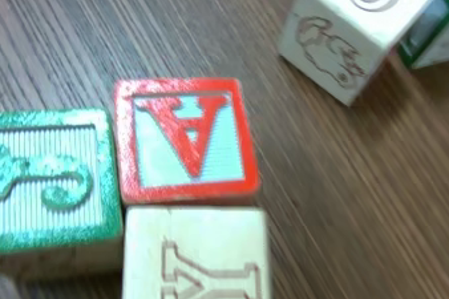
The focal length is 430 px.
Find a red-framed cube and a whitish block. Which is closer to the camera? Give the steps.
Red-framed cube: pixel (185, 148), depth ≈ 9.6 cm
Whitish block: pixel (356, 11), depth ≈ 11.9 cm
Depths: 9.6 < 11.9
Closer: red-framed cube
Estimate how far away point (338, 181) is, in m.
0.14
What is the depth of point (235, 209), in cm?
9.3
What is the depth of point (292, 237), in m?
0.13
